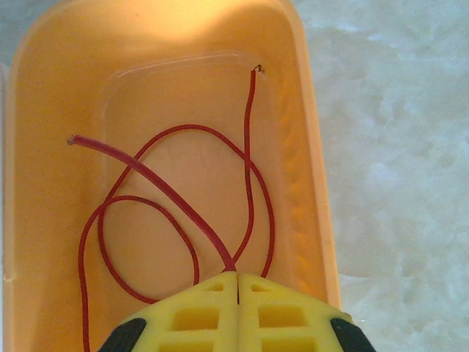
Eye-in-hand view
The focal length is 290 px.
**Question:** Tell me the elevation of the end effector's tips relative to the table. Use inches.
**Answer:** 4.1 inches

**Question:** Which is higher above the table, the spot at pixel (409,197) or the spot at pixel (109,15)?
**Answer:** the spot at pixel (109,15)

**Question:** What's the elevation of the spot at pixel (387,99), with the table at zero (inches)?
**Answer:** 0.0 inches

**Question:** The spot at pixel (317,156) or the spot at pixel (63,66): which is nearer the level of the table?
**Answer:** the spot at pixel (63,66)

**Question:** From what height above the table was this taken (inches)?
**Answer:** 7.9 inches

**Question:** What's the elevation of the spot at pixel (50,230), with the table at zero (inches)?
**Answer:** 1.7 inches

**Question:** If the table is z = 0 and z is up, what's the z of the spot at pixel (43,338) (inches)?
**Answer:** 1.9 inches

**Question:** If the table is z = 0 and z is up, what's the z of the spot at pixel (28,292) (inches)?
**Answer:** 2.2 inches

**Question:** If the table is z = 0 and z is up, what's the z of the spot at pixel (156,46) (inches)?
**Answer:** 0.8 inches

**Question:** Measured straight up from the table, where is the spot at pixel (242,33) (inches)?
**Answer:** 1.1 inches

